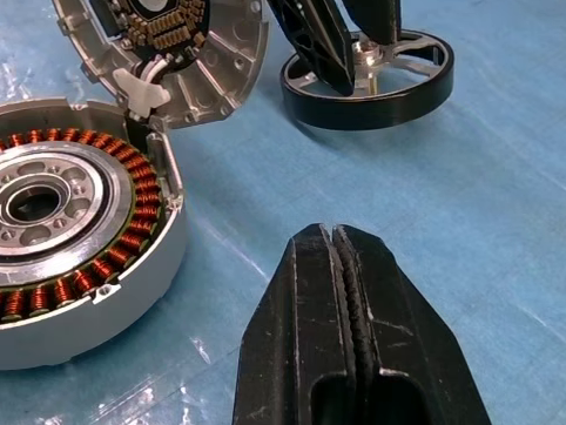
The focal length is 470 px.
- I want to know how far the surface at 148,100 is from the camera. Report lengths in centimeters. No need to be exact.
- 15 cm
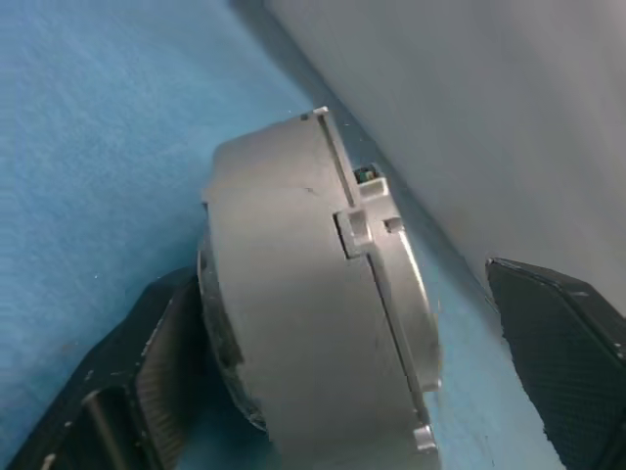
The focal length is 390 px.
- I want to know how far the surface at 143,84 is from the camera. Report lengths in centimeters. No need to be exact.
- 17 cm
